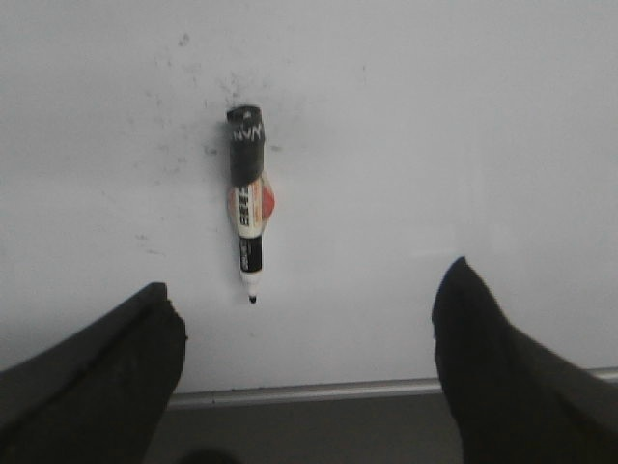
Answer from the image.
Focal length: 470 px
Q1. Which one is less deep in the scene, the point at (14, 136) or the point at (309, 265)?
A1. point at (14, 136)

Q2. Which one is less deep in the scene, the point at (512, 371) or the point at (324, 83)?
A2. point at (512, 371)

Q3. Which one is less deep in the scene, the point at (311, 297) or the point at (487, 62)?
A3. point at (487, 62)

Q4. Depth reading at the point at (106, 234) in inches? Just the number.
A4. 12.4

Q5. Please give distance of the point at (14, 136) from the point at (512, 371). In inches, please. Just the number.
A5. 11.7

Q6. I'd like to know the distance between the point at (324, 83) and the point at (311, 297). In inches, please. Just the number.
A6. 6.2

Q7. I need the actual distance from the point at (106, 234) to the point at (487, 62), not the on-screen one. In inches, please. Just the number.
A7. 10.3

